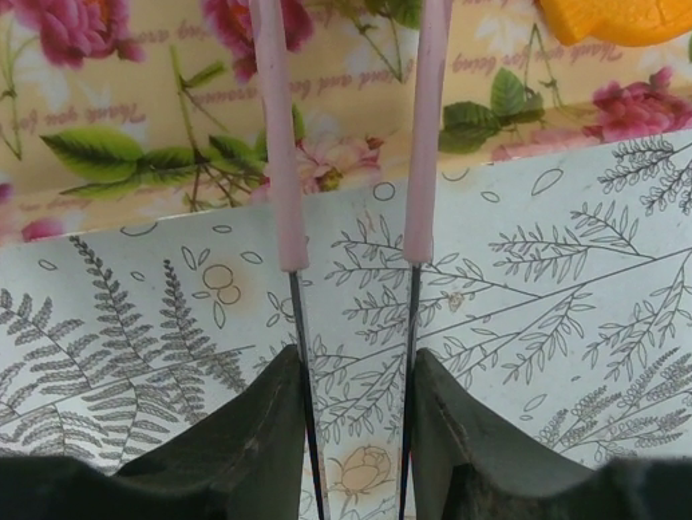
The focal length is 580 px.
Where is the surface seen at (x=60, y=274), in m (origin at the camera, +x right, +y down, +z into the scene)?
(-0.084, 0.004, 0.172)

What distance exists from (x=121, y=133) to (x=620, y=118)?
0.453 ft

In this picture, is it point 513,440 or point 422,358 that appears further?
point 422,358

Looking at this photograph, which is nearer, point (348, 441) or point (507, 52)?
point (507, 52)

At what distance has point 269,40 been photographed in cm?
15.0

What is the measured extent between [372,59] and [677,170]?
4.03 inches

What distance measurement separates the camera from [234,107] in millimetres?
161

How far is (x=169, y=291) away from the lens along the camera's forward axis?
17.6 centimetres

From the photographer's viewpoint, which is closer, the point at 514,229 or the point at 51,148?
the point at 51,148

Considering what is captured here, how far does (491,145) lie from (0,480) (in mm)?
145

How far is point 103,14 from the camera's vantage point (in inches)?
5.98

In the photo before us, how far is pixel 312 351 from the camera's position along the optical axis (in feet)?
0.604

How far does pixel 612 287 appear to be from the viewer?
0.188 metres

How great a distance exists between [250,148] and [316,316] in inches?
2.15

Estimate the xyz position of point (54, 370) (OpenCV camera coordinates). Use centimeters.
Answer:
(-9.0, 3.4, 17.9)

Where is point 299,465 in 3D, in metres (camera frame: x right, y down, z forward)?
(-0.010, 0.043, 0.120)

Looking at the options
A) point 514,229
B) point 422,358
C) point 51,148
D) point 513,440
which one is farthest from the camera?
point 514,229

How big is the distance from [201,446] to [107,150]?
0.348ft

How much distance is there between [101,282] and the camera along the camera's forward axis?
0.568ft

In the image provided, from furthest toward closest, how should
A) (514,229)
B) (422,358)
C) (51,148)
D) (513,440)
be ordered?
(514,229) > (51,148) > (422,358) > (513,440)

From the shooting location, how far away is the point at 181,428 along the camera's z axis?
0.187m

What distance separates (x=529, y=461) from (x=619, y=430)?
15.0 centimetres

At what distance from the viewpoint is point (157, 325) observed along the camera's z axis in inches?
7.00
